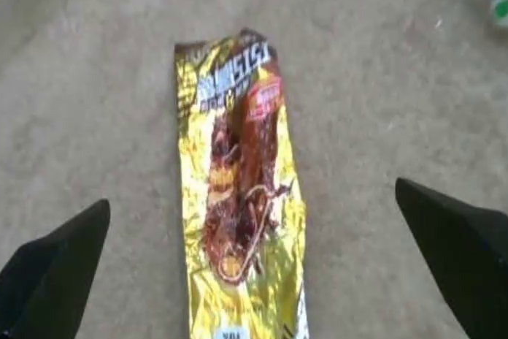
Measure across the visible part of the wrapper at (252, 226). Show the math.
Real span: about 6.9 cm
Endpoints: (182, 230), (305, 224)
Span in the image = sqrt((305 - 182)^2 + (230 - 224)^2) = 123 px
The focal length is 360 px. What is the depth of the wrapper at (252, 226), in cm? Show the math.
Depth = focal length * real span / span in the image = 360 * 6.9 / 123 = 20.2 cm
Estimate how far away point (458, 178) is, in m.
0.211
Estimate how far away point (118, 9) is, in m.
0.293
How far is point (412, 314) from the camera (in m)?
0.185
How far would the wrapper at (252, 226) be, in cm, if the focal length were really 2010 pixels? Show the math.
Depth = focal length * real span / span in the image = 2010 * 6.9 / 123 = 112.8 cm
